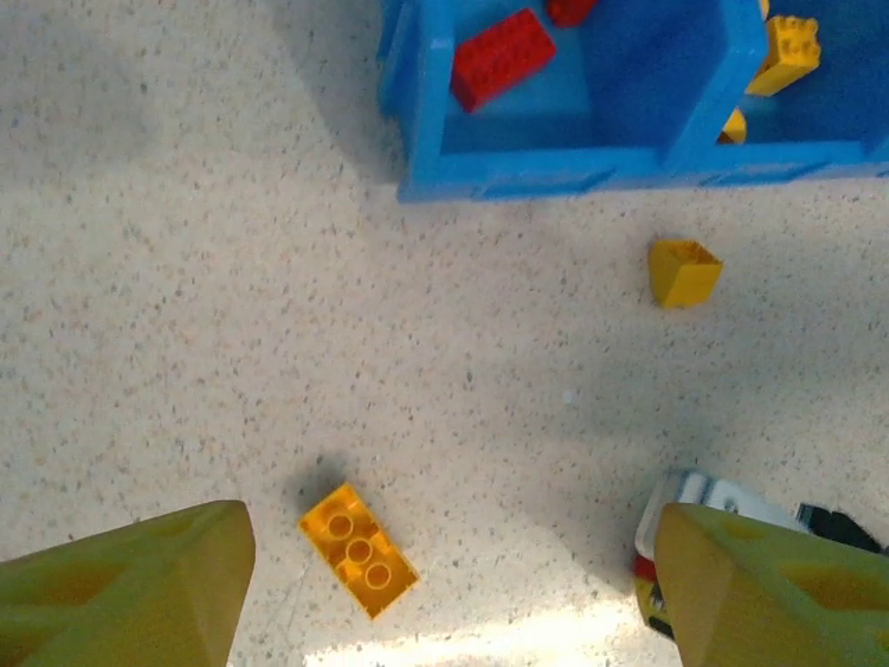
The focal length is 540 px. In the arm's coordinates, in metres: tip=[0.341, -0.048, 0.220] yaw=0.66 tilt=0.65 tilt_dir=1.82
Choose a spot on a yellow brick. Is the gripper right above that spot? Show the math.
Yellow brick: pixel (359, 546)
Going straight down, the gripper lands at: (340, 436)
Error right in the picture ≈ 0.009 m
Error up in the picture ≈ -0.054 m
Picture right, in the arm's axes = (cos(yaw), sin(yaw)) = (cos(0.66), sin(0.66)) = (0.790, 0.613)
Picture up, in the arm's axes = (-sin(yaw), cos(yaw)) = (-0.613, 0.790)
Move = error right · picture right + error up · picture up = 0.009 · (0.790, 0.613) + (-0.054) · (-0.613, 0.790) = (0.040, -0.037) m
Goal = tip + move = (0.341, -0.048) + (0.040, -0.037) = (0.381, -0.085) m
Length of the move = √(0.040² + (-0.037)²) = 0.054 m
Lined up (within 0.02 m)? 0.054 ≥ 0.02, so no
